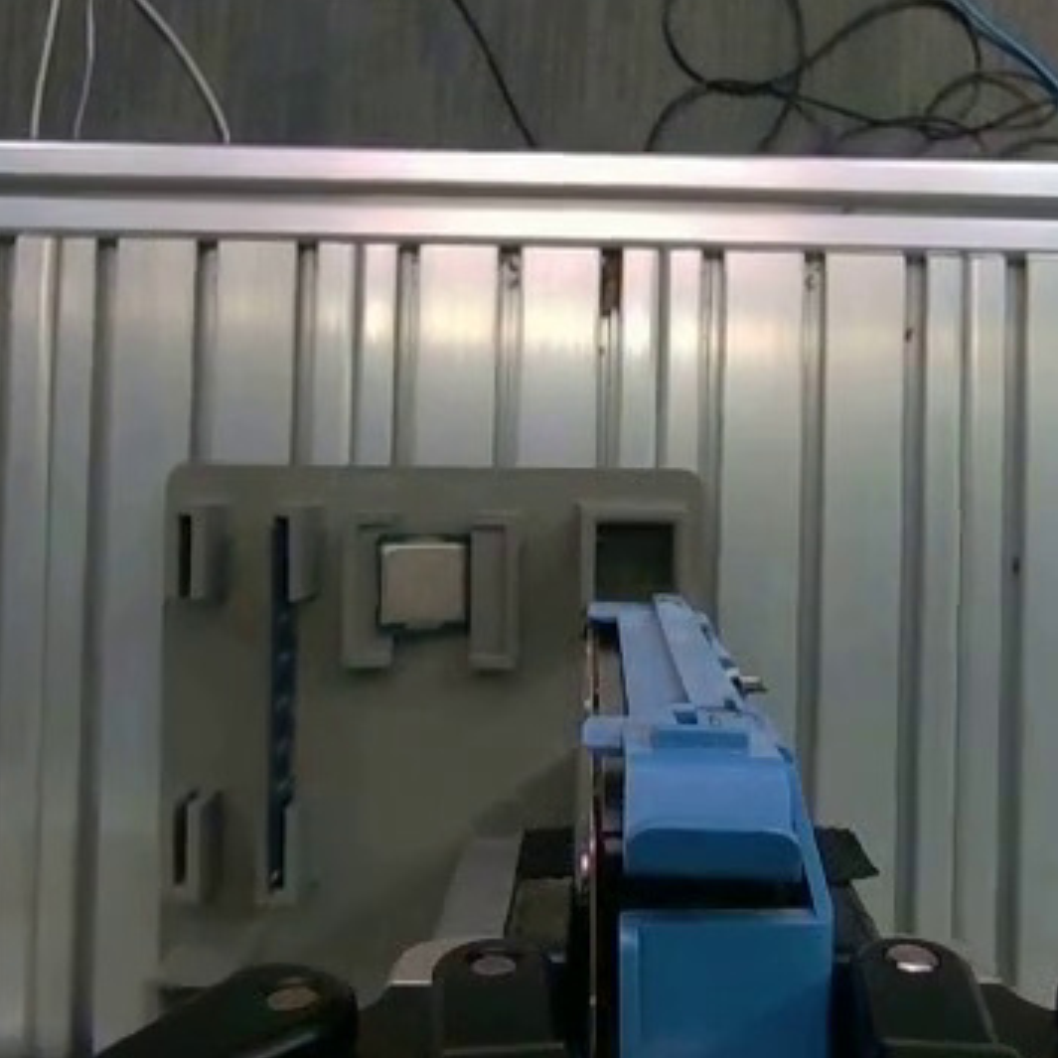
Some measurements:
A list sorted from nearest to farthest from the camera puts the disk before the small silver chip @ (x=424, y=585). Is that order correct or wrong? correct
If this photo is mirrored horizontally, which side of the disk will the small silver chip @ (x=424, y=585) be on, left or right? right
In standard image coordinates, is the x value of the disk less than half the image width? no
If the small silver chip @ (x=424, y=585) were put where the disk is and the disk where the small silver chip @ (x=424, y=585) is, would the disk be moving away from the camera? yes
